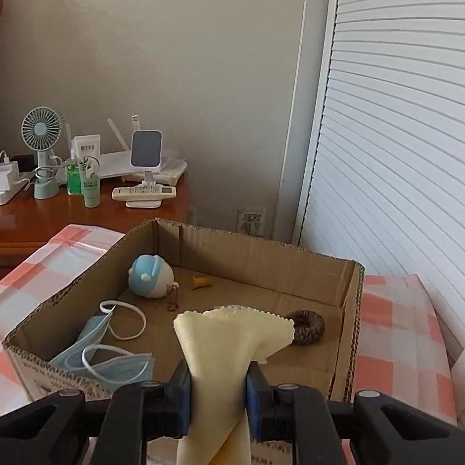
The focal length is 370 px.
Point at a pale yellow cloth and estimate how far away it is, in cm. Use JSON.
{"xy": [227, 341], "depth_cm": 14.3}
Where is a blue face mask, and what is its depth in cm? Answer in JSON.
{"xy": [125, 368], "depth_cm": 27.4}
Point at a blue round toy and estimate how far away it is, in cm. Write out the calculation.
Pixel: (151, 276)
Endpoints: (128, 275), (174, 278)
Span in pixels = √((174 − 128)² + (278 − 275)²) = 46 px
Actual span ≈ 4.9 cm
Distance from the camera = focal length × actual span ÷ span in pixels = 370 × 4.9 ÷ 46 = 39.4 cm
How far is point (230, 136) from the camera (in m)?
0.95
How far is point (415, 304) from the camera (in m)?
0.44
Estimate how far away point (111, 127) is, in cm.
90.5
